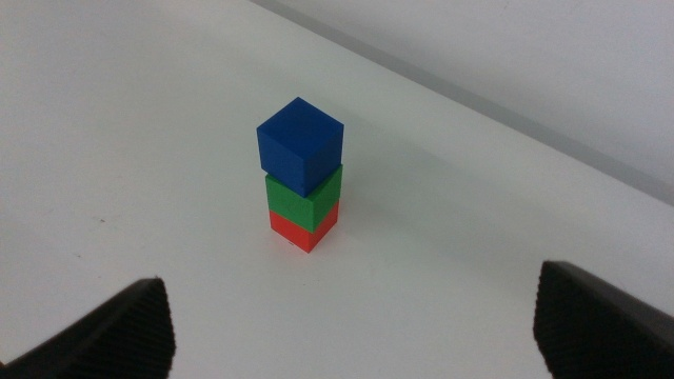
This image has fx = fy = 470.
The separation between the fingertips and the green cube at [305, 211] measures 30.9 centimeters.
Projected onto the approach axis, the distance from the fingertips to the blue cube at [300, 136] comes to 27.2 centimeters.
Compared with the jaws, the blue cube at [300, 136] is off to the left.
